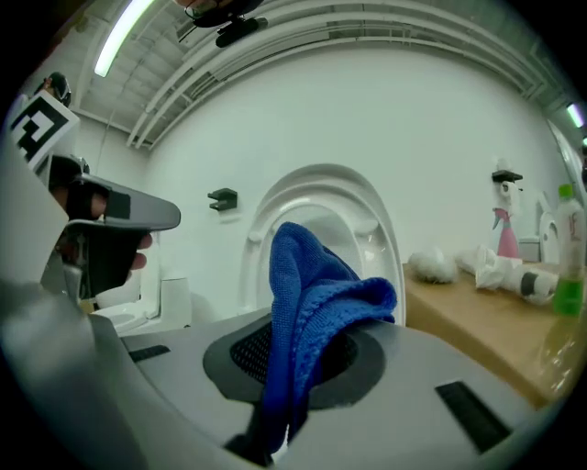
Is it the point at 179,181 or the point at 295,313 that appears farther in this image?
the point at 179,181

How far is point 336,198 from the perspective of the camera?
29.8cm

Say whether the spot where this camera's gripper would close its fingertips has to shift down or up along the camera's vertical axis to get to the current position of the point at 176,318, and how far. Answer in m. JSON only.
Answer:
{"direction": "down", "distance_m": 0.465}

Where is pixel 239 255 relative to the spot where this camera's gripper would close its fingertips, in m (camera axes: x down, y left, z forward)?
(0.062, 0.335, 0.704)

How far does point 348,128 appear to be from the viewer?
2.123 feet

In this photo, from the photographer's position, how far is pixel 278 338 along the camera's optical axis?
0.073m

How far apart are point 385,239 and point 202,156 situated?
150.5cm

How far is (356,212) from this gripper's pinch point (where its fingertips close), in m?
0.244

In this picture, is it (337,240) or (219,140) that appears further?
(219,140)

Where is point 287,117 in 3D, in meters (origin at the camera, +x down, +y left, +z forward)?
(-0.808, 0.057, 0.774)

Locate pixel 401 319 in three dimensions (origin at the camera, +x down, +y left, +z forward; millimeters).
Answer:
(154, -196, 198)

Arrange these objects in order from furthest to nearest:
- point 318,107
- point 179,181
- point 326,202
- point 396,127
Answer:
point 179,181, point 318,107, point 396,127, point 326,202

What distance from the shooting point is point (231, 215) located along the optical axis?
0.851m

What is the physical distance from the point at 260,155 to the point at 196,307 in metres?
1.263

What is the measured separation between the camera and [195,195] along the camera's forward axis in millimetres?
1006

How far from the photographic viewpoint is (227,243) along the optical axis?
0.848 m

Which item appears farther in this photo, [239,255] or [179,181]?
[179,181]

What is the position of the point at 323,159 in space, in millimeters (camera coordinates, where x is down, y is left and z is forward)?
(-417, -147, 683)

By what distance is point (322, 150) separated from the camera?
0.687 m

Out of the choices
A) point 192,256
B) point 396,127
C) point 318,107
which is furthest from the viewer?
point 192,256

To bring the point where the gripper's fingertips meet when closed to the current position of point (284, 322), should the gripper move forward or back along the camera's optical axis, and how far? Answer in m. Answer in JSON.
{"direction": "back", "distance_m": 0.030}

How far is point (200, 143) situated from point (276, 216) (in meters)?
1.464

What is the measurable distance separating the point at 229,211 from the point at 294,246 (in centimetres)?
89.0

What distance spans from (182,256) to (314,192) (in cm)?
128.0

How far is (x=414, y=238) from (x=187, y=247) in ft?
5.053

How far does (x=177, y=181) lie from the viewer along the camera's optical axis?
1153mm

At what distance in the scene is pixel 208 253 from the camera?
904 millimetres
